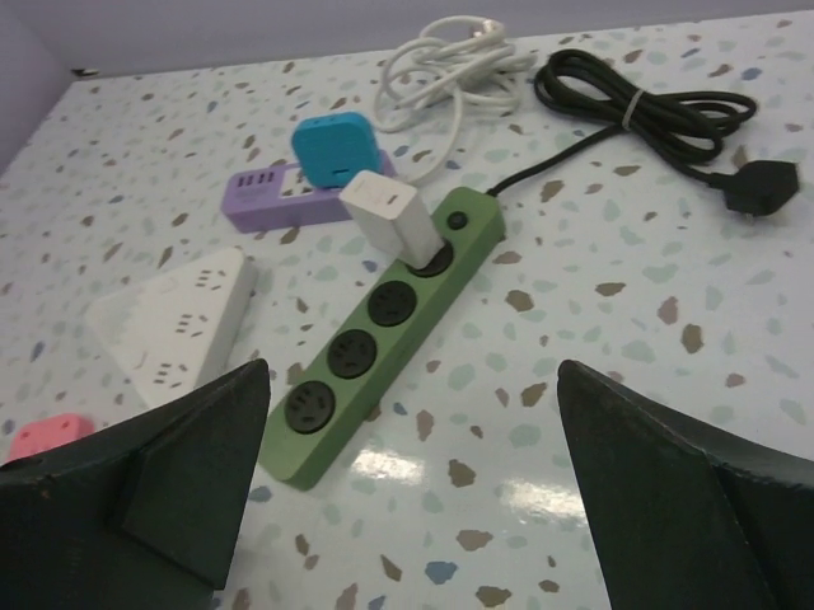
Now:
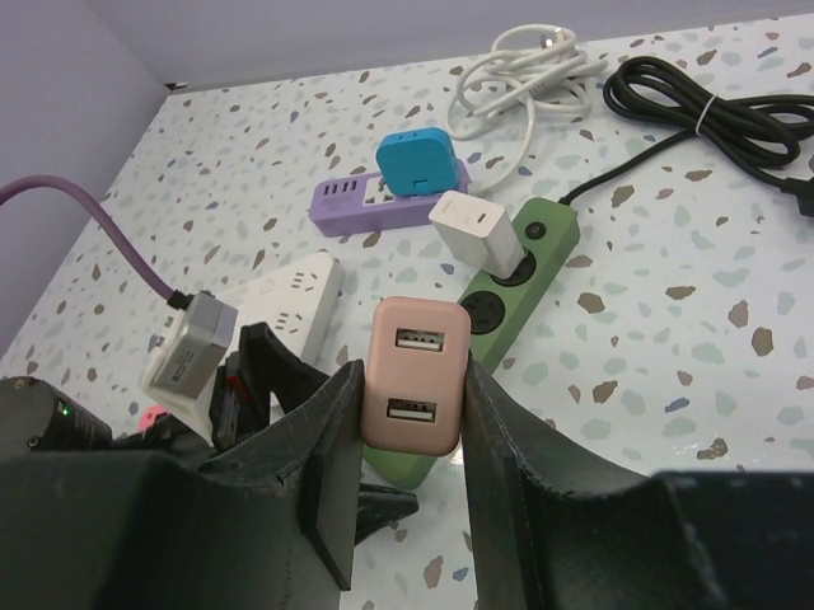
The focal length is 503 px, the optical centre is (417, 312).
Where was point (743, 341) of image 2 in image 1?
[673, 338]
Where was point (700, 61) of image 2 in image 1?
[626, 59]
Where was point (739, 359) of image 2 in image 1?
[670, 356]
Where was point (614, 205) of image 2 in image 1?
[544, 199]
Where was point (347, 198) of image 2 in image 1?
[263, 191]
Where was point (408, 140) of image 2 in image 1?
[325, 125]
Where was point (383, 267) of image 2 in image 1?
[301, 265]
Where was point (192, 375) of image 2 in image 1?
moved
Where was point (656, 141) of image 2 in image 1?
[585, 136]
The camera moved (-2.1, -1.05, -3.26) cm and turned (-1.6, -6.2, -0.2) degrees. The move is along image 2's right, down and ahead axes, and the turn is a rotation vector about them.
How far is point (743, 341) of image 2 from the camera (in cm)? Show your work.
Same point in image 1: (673, 338)
Lens distortion: small
Corrected for the turn = (673, 338) rotated by (1.6, 6.2, 0.2) degrees = (745, 326)
Shift in y = 326 − 341 = -15 px
Pixels from centre = 326 − 312 = 14 px
Depth = (focal length × move down − pixels from centre × move ahead) ÷ shift = (503 × (-1.05) − 14 × (-3.26)) ÷ (-15) = (-528.15 − (-45.64)) ÷ (-15) = -482.51 ÷ (-15) = 32.2 cm
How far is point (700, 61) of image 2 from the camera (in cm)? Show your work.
Same point in image 1: (626, 59)
Lens distortion: small
Corrected for the turn = (626, 59) rotated by (1.6, 6.2, 0.2) degrees = (698, 28)
Shift in y = 28 − 61 = -33 px
Pixels from centre = 28 − 312 = -284 px
Depth = (focal length × move down − pixels from centre × move ahead) ÷ shift = (503 × (-1.05) − (-284) × (-3.26)) ÷ (-33) = (-528.15 − 925.84) ÷ (-33) = -1453.99 ÷ (-33) = 44.1 cm
